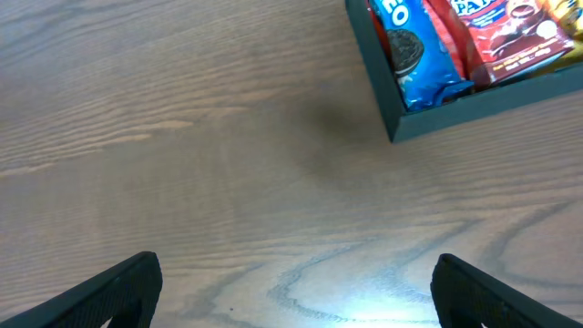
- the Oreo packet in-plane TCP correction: right 108 mm, up 28 mm
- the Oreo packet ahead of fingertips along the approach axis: 164 mm
